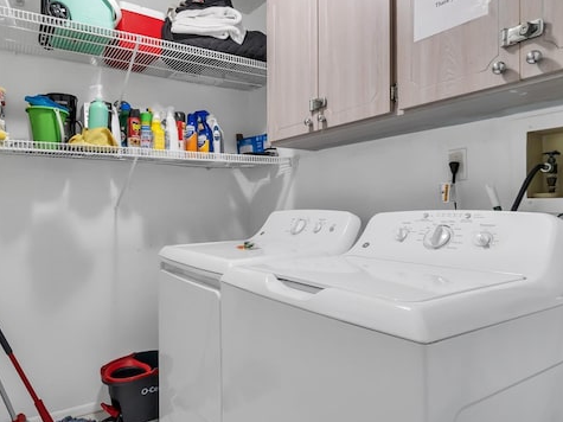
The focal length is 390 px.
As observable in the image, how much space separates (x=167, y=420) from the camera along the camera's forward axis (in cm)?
173

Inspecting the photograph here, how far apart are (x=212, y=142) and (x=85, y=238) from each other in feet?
3.01

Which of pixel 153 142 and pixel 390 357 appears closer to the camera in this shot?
pixel 390 357

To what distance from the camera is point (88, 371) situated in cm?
212

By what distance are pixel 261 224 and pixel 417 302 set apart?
6.48 ft

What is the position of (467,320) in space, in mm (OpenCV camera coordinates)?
(342, 203, 764)

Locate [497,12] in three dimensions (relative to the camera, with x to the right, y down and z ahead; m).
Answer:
(0.57, -0.53, 1.08)

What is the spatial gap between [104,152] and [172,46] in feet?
2.09

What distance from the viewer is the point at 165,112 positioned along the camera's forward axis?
222cm

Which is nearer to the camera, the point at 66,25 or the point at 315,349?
the point at 315,349

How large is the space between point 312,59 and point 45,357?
203cm

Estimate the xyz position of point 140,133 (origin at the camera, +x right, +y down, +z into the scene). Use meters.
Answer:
(-0.76, -0.42, 2.00)

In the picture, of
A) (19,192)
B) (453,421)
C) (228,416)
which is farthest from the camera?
(19,192)

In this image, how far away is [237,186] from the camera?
107 inches

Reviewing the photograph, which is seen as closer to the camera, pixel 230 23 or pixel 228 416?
pixel 228 416

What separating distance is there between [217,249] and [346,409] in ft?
3.25

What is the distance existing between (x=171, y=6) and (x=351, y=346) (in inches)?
94.7

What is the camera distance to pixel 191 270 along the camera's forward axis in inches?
59.8

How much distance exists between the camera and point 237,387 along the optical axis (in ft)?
3.86

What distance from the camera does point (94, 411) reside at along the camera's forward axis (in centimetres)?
212

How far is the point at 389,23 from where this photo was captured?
4.40 feet

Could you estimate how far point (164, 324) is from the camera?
5.63 feet

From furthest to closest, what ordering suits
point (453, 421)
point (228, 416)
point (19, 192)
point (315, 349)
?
point (19, 192), point (228, 416), point (315, 349), point (453, 421)
